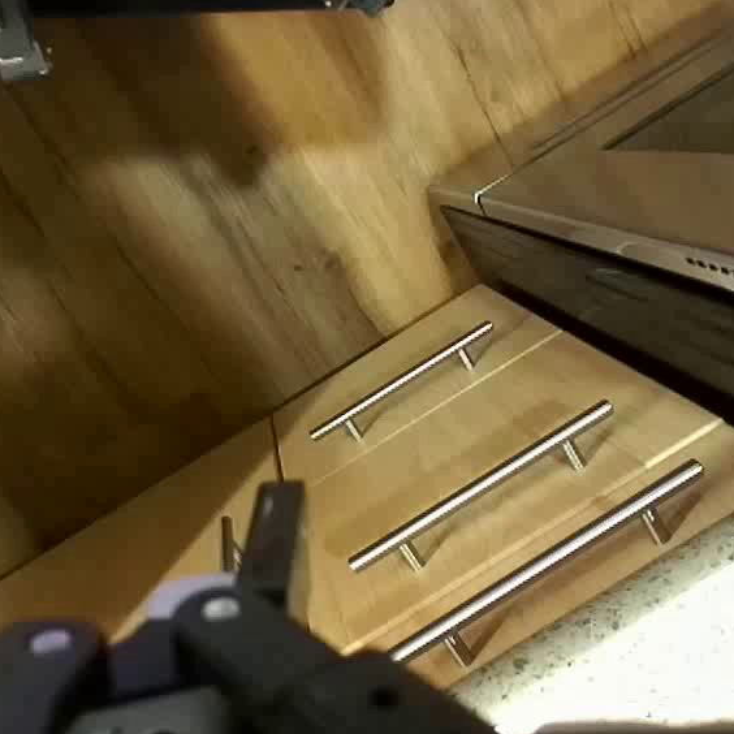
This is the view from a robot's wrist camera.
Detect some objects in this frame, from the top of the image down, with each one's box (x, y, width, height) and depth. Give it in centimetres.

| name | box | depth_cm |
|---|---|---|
| wooden drawer cabinet | [273, 286, 283, 197] | 99.9 |
| wooden drawer cabinet | [306, 333, 412, 318] | 78.7 |

